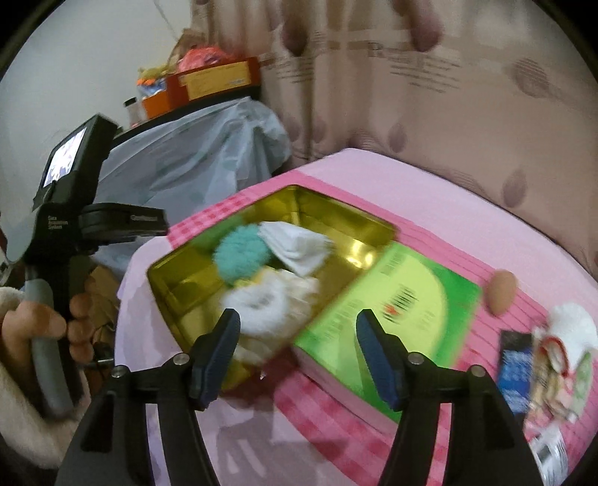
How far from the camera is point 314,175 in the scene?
450 millimetres

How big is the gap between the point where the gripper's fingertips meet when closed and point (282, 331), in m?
0.032

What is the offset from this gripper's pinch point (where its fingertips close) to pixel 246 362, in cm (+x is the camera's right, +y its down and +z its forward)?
(-3.6, 3.7, 1.1)

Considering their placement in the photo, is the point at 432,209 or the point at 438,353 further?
the point at 432,209

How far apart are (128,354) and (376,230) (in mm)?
324

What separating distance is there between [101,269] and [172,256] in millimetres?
617

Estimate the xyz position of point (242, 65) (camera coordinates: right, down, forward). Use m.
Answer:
(-0.201, -0.672, 0.605)

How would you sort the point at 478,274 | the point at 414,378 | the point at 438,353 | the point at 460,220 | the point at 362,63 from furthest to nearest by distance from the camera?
the point at 362,63, the point at 460,220, the point at 478,274, the point at 438,353, the point at 414,378

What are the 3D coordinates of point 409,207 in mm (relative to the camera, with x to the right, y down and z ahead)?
(182, -75, 342)

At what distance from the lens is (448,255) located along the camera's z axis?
25.6 centimetres

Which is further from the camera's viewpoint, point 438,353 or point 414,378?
point 438,353

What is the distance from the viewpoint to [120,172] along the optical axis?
530mm

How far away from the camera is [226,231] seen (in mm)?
281

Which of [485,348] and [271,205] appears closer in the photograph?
[485,348]

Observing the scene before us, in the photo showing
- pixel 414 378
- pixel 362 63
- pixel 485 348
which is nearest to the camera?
pixel 414 378

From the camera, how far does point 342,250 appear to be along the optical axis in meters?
0.279

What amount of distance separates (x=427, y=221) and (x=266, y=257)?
0.246m

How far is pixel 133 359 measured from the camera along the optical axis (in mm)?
187

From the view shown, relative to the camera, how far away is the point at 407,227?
0.999 ft

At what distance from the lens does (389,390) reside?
65 mm

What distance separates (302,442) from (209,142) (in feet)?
2.707

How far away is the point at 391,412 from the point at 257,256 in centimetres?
19.5

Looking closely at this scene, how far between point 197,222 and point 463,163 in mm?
518

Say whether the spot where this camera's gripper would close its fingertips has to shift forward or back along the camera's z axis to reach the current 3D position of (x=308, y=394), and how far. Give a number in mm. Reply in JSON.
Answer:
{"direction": "forward", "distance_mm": 33}

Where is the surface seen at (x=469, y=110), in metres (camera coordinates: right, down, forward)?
(0.322, -0.268, 0.280)

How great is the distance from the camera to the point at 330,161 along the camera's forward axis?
50.2cm

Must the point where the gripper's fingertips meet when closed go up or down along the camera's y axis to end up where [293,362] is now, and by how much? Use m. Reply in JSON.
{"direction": "down", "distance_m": 0.052}
